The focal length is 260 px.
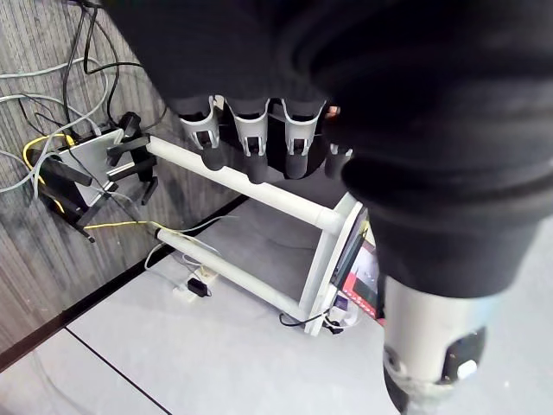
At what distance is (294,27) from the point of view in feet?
0.207

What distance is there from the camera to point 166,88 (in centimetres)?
10.2

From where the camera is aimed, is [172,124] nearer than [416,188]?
No

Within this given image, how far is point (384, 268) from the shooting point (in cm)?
11.0

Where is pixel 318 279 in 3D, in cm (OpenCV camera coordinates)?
(9.6, 18.2, 75.1)

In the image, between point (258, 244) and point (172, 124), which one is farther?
point (258, 244)

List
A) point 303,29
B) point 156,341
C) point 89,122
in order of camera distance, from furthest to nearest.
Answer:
point 156,341, point 89,122, point 303,29

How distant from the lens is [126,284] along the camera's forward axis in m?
0.892

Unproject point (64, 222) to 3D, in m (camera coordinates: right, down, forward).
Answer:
(-0.587, 0.015, 0.687)

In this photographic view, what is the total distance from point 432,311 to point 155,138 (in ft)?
2.872

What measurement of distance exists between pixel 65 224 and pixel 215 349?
0.542 meters

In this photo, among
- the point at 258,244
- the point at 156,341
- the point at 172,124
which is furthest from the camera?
the point at 258,244

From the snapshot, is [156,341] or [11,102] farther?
[156,341]

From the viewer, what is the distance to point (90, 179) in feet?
1.746

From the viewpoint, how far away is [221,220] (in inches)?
48.55

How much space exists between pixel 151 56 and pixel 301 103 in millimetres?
58

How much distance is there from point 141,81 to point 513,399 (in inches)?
56.43

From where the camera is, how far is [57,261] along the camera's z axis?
0.709m

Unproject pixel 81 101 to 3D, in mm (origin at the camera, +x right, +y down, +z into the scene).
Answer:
(-490, -277, 620)

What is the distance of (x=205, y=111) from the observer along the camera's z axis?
0.127m

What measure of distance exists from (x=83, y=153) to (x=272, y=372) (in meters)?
0.769

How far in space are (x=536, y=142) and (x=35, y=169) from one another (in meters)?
0.734

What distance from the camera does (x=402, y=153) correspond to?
2.64 inches
